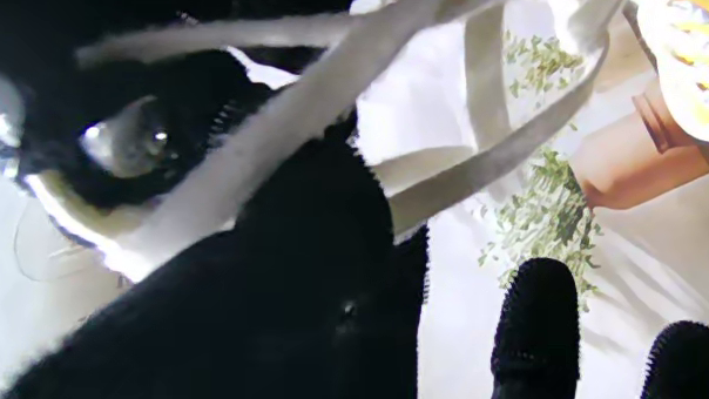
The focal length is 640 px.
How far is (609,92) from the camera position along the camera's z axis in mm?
546

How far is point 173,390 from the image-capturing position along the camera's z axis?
0.211 feet

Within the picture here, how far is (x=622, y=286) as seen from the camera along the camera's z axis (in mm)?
500

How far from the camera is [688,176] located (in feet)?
1.604

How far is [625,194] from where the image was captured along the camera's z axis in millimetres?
517

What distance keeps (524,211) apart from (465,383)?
0.518 feet

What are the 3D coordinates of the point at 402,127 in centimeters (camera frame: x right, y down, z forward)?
(5.1, -7.3, 65.3)

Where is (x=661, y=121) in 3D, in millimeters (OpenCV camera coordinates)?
(262, -66, 507)

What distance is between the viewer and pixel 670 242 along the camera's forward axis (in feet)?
1.600

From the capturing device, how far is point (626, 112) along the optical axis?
1.746 ft

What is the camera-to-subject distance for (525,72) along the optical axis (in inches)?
23.74

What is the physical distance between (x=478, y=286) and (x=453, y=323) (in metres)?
0.039

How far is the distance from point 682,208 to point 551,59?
19.4 centimetres

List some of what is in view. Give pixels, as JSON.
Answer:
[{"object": "lace", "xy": [311, 106]}]
